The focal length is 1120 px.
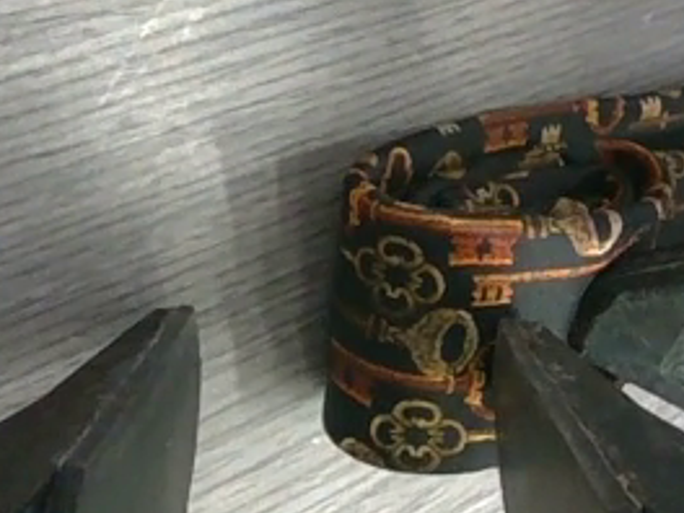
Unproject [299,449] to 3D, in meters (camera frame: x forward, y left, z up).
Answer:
(0.176, 0.007, -0.030)

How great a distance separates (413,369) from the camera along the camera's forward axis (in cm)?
15.0

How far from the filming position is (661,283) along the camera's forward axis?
151 mm

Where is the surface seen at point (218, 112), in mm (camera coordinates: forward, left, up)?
(153, 17, 20)

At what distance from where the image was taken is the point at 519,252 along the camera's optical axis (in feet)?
0.48

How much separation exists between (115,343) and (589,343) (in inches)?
2.63

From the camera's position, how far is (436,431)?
0.499ft

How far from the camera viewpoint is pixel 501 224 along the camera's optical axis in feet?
0.48

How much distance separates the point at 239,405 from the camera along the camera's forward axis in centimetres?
16.7

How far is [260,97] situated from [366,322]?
3.5cm

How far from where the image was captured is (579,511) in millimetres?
91

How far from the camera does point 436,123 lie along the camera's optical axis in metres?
0.17

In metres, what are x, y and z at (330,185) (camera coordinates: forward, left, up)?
(0.167, 0.002, 0.011)

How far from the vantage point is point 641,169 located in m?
0.19

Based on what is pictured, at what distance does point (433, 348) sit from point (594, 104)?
6.2cm
